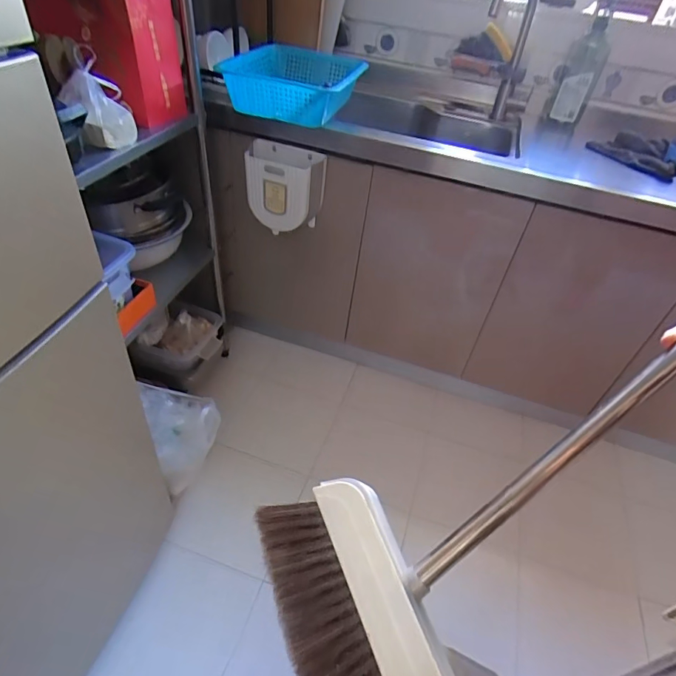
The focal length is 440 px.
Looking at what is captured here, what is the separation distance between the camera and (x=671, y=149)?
1086mm

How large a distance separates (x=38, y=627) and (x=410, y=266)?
194.6cm

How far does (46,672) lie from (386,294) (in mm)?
1927

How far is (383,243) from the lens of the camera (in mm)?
2131

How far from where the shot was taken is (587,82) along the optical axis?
46.63 inches

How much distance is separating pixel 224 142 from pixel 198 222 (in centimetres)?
22.8

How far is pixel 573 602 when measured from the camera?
108.6cm

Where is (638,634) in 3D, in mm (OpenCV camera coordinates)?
(691, 680, 1021)

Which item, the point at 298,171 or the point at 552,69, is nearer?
the point at 298,171

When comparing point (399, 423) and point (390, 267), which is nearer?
point (399, 423)

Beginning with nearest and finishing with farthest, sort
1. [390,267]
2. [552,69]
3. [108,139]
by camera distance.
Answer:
1. [108,139]
2. [552,69]
3. [390,267]

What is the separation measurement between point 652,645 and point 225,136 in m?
1.55

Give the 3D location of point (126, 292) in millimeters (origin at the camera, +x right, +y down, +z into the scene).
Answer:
(-447, -96, 938)

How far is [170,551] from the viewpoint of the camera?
1067 millimetres

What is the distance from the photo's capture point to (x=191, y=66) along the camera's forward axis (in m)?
1.00

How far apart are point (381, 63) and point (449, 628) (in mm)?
1529

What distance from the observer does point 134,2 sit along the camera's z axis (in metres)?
0.80

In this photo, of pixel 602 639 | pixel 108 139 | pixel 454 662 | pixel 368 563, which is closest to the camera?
pixel 368 563

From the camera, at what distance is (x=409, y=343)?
2549 mm

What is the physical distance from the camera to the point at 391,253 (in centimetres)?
219.6

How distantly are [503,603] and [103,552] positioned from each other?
93.9 cm

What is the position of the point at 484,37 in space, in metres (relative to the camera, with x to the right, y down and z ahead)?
(0.385, -0.792, 1.171)

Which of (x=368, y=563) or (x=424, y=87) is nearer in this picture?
(x=368, y=563)
